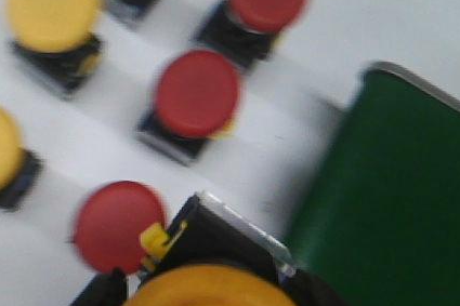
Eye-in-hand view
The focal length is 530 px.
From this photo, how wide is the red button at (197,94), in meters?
0.033 m
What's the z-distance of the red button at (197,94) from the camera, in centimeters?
Its depth is about 22.2 cm.
